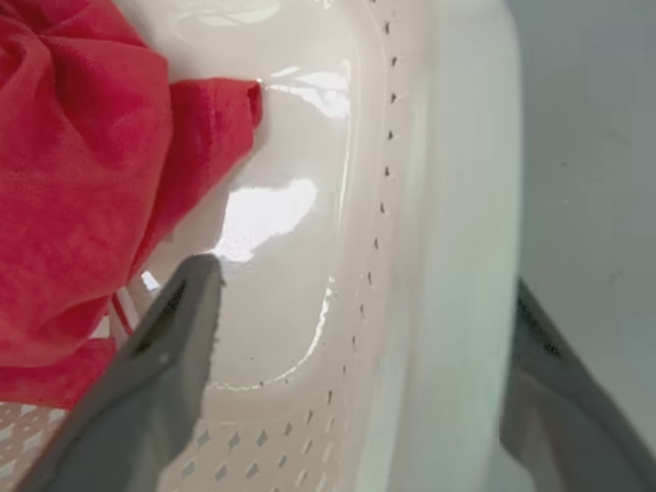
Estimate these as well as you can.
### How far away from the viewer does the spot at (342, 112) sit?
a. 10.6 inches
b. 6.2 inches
a.

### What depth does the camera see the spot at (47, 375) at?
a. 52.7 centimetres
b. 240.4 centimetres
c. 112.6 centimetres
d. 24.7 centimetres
d.

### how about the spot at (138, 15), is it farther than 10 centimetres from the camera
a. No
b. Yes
b.

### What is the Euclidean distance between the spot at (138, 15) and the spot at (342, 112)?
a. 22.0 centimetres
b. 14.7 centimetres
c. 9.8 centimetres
c.

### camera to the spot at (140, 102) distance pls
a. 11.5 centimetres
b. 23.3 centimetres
b.

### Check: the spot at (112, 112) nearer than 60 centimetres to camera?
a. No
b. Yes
b.

